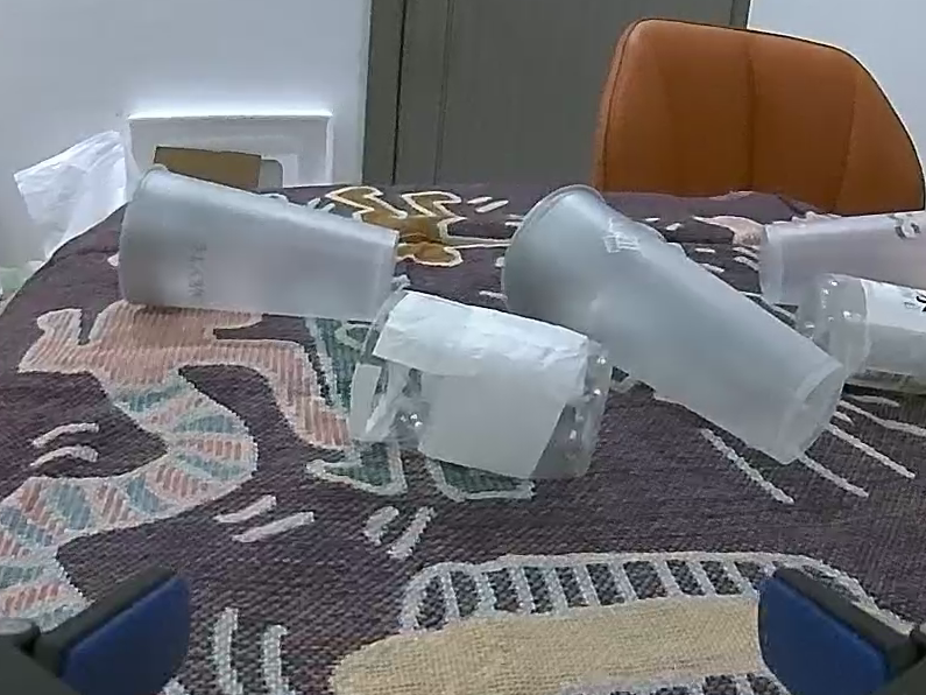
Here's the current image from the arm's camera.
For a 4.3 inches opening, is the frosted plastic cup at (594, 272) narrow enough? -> yes
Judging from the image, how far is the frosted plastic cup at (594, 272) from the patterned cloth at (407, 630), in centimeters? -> ~22 centimeters
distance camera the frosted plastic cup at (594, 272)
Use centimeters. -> Close to 44 centimeters.
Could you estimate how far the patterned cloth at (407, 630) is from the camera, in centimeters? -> That's 29 centimeters.
